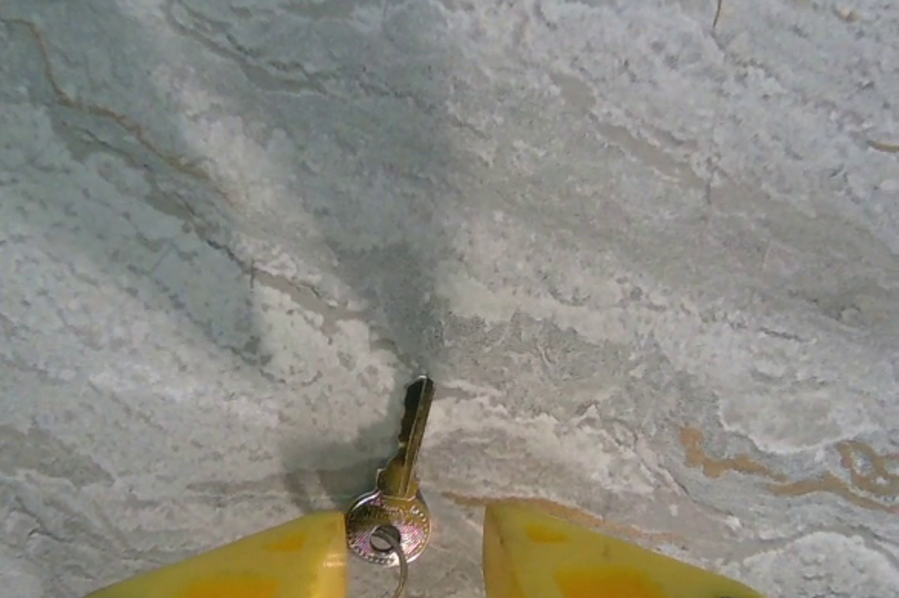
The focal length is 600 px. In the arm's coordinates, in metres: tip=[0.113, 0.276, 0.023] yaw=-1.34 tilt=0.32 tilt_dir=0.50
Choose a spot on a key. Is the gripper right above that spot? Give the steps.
Key: pixel (393, 509)
Spot straight below the gripper: (421, 511)
Gap right in the picture: about -0.004 m
Gap up in the picture: about 0.000 m
Picture right, in the arm's axes = (cos(yaw), sin(yaw)) = (cos(-1.34), sin(-1.34)) = (0.229, -0.973)
Picture up, in the arm's axes = (-sin(yaw), cos(yaw)) = (0.973, 0.229)
Move = gap right * picture right + gap up * picture up = -0.004 * (0.229, -0.973) + 0.000 * (0.973, 0.229) = (-0.001, 0.004) m
Goal = tip + move = (0.113, 0.276) + (-0.001, 0.004) = (0.112, 0.280) m
Distance to move = sqrt((-0.001)^2 + 0.004^2) = 0.004 m
Lined up (within 0.02 m)? 0.004 < 0.02, so yes
